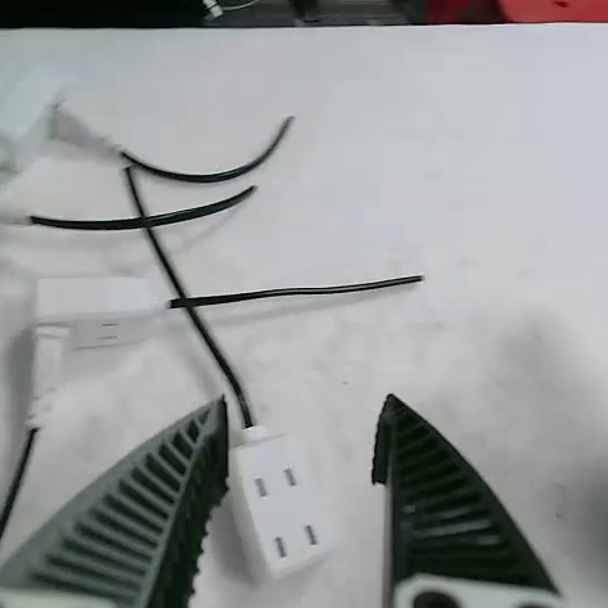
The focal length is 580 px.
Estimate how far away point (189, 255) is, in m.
0.266
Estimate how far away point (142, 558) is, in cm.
8.6
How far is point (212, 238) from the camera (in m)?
0.271
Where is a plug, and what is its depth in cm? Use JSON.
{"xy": [284, 532], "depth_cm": 20.9}
